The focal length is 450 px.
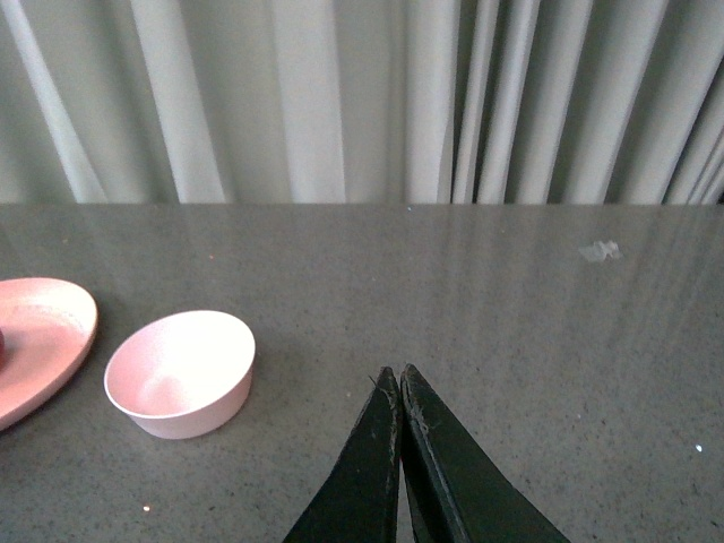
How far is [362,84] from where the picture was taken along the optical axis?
2.004 feet

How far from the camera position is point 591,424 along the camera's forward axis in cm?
36.5

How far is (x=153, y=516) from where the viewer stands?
30.5cm

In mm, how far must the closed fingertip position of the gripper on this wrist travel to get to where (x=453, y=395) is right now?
309

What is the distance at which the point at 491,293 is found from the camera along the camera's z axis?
1.687ft

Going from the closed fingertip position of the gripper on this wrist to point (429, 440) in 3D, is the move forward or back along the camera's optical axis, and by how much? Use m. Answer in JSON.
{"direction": "back", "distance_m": 0.026}

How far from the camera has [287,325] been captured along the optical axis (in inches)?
18.48

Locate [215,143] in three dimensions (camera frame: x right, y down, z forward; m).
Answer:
(-0.218, -0.199, 0.667)

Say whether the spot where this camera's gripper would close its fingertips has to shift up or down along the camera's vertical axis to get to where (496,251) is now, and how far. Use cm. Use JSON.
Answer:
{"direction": "up", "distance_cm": 5.6}

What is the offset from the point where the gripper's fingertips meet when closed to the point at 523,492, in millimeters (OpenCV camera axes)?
(106, 131, 217)

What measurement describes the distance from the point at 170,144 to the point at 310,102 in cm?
22.1

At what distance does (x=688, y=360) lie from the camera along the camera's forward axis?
1.393 ft

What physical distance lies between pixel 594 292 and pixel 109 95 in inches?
27.45

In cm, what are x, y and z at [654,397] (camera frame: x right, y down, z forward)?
(25.3, 10.5, 38.7)

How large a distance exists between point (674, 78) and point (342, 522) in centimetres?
73.2

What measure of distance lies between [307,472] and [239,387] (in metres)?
0.083

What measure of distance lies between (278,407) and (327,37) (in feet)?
1.499

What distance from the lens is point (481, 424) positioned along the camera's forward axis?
0.365 m

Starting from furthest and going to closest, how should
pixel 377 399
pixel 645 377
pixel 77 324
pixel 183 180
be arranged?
pixel 183 180 → pixel 77 324 → pixel 645 377 → pixel 377 399

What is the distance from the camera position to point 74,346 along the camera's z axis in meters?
0.436

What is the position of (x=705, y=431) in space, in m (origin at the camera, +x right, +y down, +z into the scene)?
(0.276, 0.124, 0.359)

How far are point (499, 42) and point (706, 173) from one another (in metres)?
0.370

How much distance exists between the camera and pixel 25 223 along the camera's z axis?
66.3 centimetres

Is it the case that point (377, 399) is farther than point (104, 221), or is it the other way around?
point (104, 221)

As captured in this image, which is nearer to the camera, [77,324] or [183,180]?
[77,324]

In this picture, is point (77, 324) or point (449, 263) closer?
point (77, 324)

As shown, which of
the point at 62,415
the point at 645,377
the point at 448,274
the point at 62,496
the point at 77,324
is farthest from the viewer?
the point at 448,274
